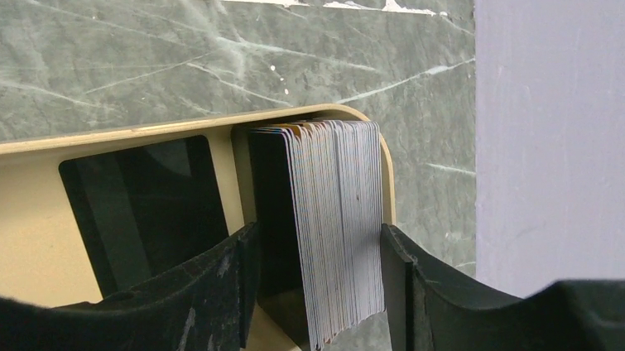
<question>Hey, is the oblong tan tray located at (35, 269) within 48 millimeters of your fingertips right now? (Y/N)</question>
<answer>N</answer>
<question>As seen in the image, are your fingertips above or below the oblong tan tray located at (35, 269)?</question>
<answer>above</answer>
